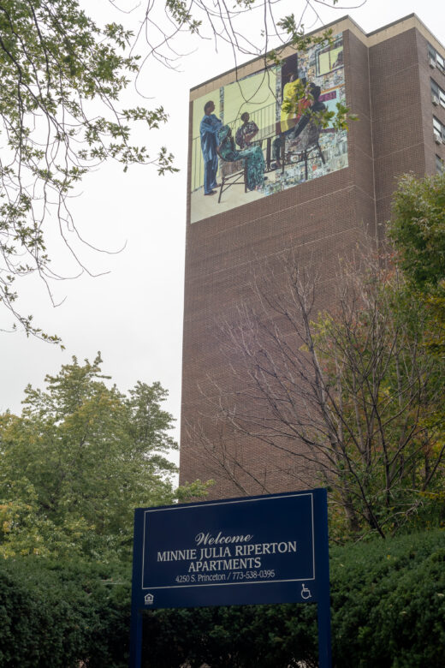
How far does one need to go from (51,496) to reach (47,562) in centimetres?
1266

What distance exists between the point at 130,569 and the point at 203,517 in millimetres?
2500

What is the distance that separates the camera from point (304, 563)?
8.98 meters

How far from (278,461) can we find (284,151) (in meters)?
14.1

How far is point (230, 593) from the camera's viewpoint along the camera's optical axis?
938cm

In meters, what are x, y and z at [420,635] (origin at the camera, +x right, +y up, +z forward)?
(2.04, -3.10, 8.32)

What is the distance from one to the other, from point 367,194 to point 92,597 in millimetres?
27151

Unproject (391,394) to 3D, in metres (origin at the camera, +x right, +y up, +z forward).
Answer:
(3.16, -1.13, 15.14)

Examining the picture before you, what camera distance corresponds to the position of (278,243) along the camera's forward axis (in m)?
35.7

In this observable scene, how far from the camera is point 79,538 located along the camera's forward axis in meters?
22.1

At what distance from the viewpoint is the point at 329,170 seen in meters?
35.2

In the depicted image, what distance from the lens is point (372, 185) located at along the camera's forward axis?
35.7 meters

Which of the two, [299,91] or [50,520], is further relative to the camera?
[50,520]

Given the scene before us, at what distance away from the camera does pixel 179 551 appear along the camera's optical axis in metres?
9.98

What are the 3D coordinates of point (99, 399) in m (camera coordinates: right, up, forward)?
(-4.08, -2.17, 26.86)

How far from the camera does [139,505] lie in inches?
964

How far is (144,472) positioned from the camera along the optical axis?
87.8 ft

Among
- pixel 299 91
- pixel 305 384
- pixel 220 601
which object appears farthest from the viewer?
pixel 305 384

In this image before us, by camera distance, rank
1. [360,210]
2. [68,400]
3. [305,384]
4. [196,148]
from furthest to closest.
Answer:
[196,148] → [360,210] → [68,400] → [305,384]

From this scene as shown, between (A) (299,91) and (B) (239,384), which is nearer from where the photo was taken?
(A) (299,91)

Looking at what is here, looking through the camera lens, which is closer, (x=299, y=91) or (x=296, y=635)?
(x=299, y=91)

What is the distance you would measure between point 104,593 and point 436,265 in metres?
7.05

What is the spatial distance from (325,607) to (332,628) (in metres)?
1.05
